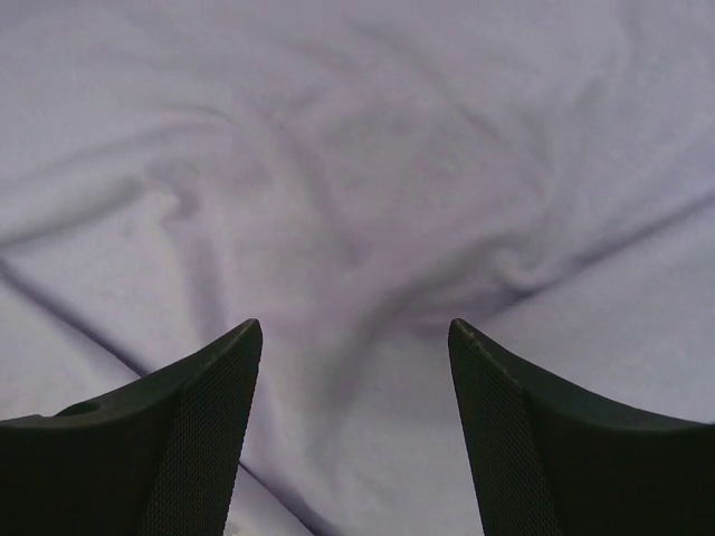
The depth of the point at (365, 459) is 8.9 inches.
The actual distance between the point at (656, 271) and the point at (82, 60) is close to 10.1 inches.
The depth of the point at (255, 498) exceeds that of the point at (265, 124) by 2.4 inches.
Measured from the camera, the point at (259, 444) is 9.4 inches away.
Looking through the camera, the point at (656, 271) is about 6.7 inches away.
